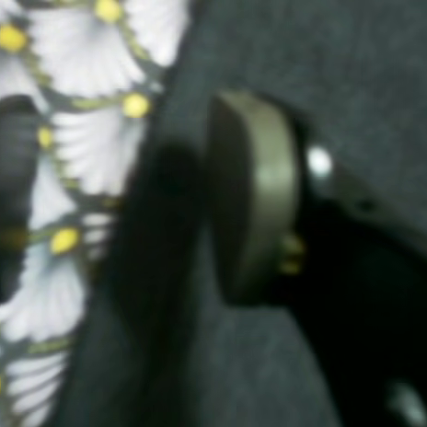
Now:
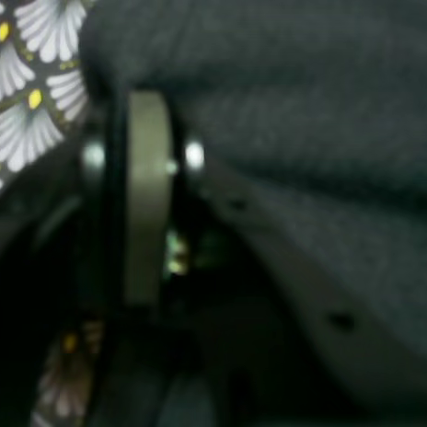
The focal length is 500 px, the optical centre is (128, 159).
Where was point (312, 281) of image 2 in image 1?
on the gripper
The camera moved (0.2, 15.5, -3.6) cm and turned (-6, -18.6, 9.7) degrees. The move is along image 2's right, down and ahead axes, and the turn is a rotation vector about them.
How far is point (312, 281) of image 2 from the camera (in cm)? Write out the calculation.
Same point in image 1: it moves with the camera, so can't triangulate
Depth by eye: about 7.0 cm
